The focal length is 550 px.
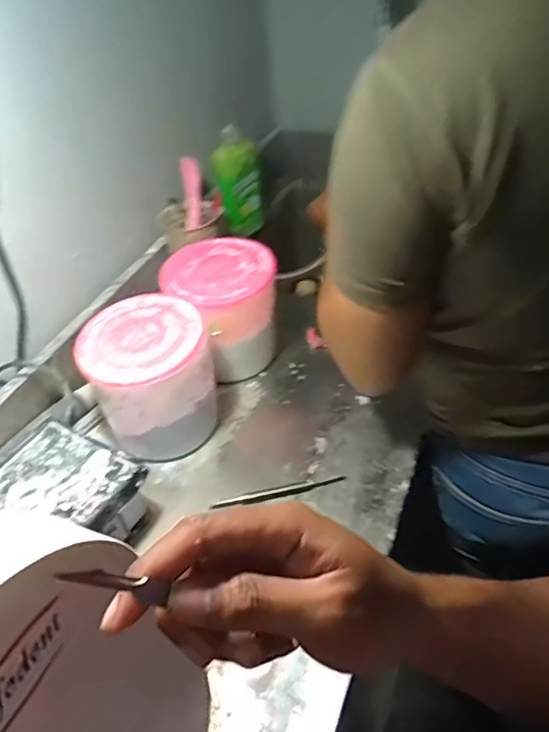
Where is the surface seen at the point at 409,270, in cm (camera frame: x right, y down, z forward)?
(11.0, -7.7, 45.0)

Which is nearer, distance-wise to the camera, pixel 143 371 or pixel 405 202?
pixel 405 202

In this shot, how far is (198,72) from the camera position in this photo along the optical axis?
4.896ft

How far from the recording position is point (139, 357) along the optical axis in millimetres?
655

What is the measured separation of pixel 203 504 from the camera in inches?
27.27

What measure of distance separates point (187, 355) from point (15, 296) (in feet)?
0.819

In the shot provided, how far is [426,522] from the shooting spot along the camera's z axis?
0.911m

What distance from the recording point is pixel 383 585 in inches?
9.62

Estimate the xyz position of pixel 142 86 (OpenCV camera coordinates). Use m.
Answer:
(-0.385, -0.816, 1.617)

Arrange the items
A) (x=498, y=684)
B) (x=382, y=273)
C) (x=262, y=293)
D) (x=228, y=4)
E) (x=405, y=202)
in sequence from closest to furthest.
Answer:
(x=498, y=684) → (x=405, y=202) → (x=382, y=273) → (x=262, y=293) → (x=228, y=4)

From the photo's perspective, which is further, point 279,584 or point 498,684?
point 498,684

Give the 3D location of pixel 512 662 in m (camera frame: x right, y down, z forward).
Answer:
(0.136, 0.170, 0.317)

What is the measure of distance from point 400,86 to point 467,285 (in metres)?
0.204

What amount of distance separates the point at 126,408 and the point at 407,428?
356 mm

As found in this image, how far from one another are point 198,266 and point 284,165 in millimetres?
681

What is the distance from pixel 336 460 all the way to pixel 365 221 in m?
0.368

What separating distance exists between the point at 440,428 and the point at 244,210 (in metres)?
0.607

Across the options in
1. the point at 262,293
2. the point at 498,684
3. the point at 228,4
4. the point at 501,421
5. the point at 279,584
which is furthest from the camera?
the point at 228,4

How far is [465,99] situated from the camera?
0.373 metres

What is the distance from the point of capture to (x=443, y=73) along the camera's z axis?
374 millimetres

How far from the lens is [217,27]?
1346 millimetres

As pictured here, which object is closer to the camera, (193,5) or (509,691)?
(509,691)

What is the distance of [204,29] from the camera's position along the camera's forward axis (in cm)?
139.0
